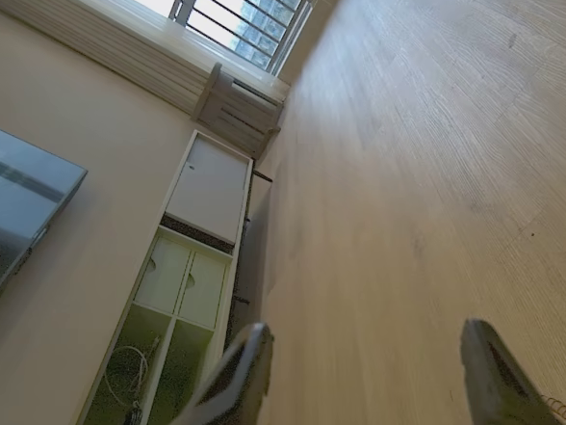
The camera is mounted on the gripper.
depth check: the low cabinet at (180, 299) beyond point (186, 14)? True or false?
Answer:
False.
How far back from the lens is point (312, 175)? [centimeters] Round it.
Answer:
222 cm.
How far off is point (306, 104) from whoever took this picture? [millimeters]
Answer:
3099 mm.
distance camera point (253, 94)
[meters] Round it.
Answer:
3.83 m.
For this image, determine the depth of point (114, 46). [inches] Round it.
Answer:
156 in.
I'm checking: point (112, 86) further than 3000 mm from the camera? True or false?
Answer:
True.
